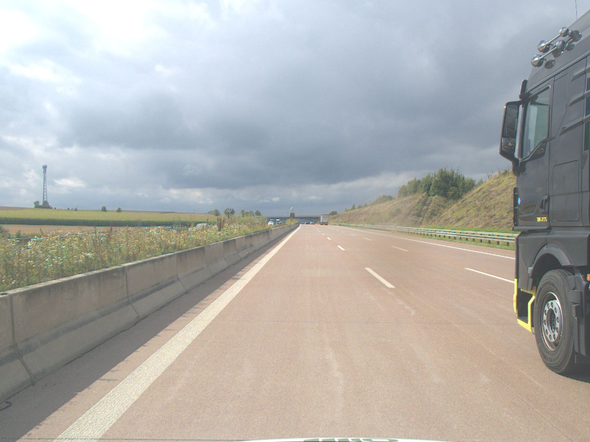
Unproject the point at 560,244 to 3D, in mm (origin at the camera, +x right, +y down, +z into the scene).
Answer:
(2777, 231, 6120)

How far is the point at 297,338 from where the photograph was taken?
7.84 m

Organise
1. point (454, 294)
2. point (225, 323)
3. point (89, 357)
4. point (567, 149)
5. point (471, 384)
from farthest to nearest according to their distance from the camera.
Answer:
point (454, 294), point (225, 323), point (89, 357), point (567, 149), point (471, 384)

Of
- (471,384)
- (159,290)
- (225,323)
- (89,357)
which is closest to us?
(471,384)

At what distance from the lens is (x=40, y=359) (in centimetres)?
587

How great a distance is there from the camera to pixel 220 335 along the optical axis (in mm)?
7975

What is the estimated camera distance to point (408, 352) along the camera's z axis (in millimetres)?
6965

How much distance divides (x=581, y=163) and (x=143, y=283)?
22.8 ft

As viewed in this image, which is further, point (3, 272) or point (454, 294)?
point (454, 294)

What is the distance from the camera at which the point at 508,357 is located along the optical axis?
22.3 ft

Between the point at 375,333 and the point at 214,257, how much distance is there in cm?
989

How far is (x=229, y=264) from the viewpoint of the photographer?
19631mm

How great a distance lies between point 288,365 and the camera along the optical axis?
636 centimetres

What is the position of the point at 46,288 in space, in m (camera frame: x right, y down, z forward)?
(-2.59, 0.68, 6.32)

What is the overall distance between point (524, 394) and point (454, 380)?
0.70 meters

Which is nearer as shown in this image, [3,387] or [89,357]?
[3,387]

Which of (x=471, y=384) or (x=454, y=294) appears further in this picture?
(x=454, y=294)

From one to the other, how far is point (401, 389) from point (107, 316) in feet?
14.1

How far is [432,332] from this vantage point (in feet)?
27.3

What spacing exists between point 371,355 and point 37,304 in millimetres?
3589

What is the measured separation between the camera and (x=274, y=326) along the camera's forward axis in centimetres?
870

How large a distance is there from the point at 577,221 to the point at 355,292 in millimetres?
7437

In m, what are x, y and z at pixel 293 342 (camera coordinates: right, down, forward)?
(-0.01, 1.47, 7.58)
